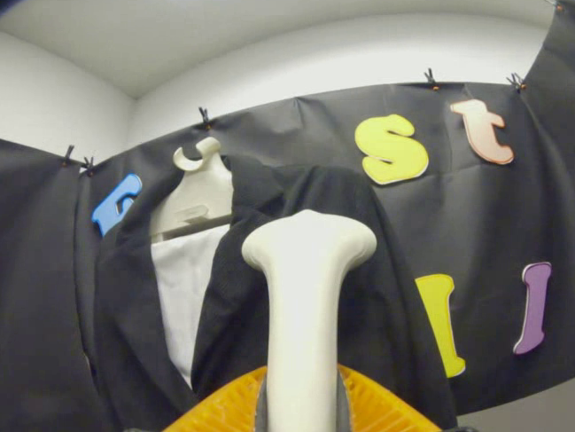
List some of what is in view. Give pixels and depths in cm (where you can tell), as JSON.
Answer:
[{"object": "cream hanger", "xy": [199, 187]}, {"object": "black jacket", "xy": [253, 302], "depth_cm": 24.6}, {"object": "cream garment steamer", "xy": [305, 356], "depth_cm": 10.7}, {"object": "white shirt", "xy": [184, 293], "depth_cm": 28.6}]

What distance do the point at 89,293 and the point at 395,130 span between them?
1.129 m

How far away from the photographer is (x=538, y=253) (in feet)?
1.825

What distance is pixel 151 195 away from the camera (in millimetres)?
363

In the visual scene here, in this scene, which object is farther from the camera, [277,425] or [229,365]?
[229,365]

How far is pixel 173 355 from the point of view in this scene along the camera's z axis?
0.254m

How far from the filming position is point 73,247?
806mm

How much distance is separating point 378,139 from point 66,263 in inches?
43.64

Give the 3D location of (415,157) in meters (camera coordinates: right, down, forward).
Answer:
(0.353, -0.200, 0.736)

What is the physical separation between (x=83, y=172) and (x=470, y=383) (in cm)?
160.5

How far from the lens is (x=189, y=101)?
4.867ft

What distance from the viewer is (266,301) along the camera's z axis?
0.248 metres

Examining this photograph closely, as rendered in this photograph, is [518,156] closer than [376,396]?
No

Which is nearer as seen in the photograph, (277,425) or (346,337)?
(277,425)

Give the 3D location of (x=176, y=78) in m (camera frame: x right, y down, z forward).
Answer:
(-0.771, -1.119, 1.649)

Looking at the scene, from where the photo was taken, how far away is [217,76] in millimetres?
1477

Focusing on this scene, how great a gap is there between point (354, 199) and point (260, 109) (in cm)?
79.6

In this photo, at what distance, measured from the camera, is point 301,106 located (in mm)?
907
